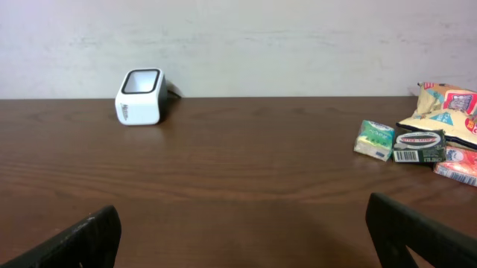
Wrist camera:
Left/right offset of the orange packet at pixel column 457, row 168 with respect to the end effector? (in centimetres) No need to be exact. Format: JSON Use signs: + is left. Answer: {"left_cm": -31}
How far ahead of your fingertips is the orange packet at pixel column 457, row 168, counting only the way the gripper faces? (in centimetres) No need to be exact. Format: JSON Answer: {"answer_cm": 21}
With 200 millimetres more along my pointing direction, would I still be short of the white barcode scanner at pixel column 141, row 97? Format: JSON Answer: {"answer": true}
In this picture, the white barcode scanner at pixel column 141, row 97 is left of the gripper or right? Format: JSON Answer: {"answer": "left"}
